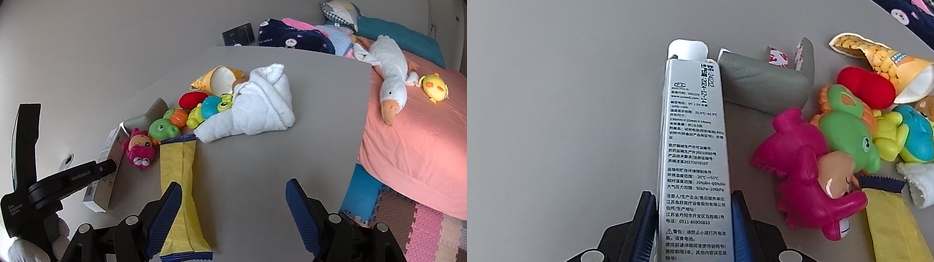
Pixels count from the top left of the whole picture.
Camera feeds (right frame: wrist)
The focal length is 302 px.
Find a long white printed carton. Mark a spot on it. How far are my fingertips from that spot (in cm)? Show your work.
Where the fingertips would meet: pixel (693, 213), depth ≈ 13.1 cm
Long white printed carton: pixel (695, 214), depth ≈ 10.7 cm
Forward = object depth - fingertip depth = 10.7 - 13.1 = -2.4 cm
Right of the fingertips ≈ 0.1 cm
Down from the fingertips ≈ -0.6 cm
Distance = √(forward² + right² + down²) = √((-2.4)² + 0.1² + (-0.6)²) = 2.5 cm
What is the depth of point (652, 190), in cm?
14.3
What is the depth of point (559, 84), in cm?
17.1
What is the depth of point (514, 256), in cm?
10.9
